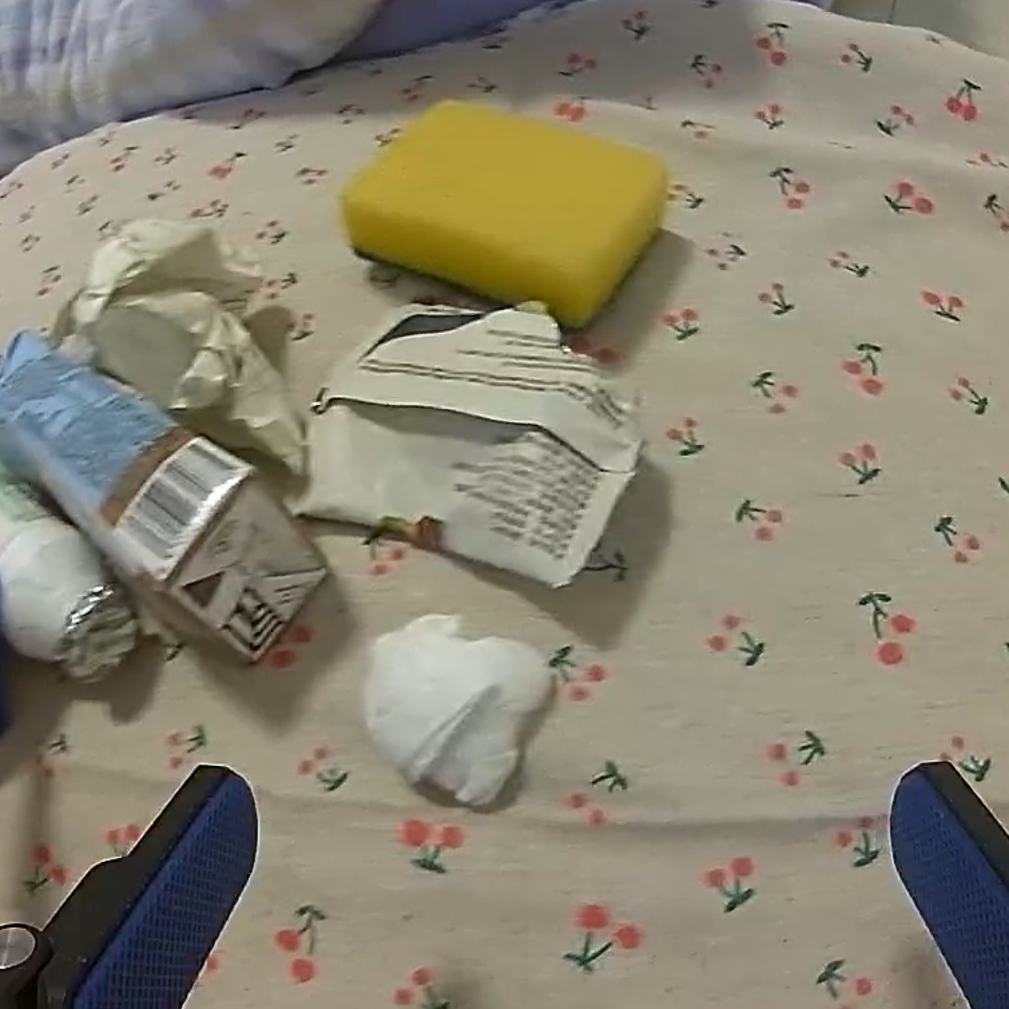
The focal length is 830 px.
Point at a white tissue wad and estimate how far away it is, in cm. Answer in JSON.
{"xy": [459, 700], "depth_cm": 16.8}
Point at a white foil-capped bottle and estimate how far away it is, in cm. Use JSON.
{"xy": [31, 563], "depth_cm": 18.3}
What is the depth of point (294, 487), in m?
0.219
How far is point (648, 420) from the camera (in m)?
0.223
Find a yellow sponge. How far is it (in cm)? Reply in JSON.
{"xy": [505, 207], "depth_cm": 22.1}
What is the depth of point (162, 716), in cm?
19.6
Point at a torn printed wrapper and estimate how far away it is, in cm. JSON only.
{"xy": [484, 447], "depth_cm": 20.5}
